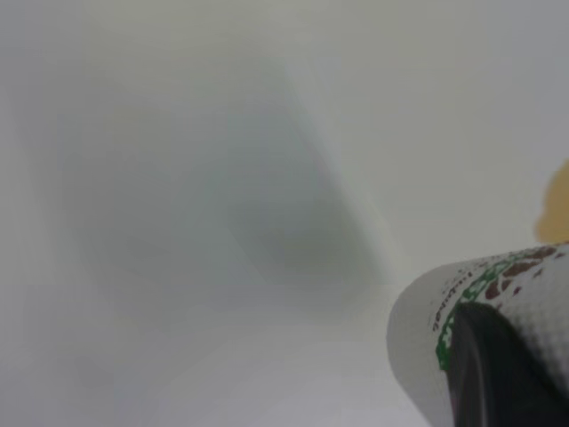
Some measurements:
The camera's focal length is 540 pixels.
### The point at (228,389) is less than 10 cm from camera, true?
No.

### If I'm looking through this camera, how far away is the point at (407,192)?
34.0 cm.

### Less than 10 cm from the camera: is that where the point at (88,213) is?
No.

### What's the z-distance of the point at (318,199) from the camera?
32.7 cm.

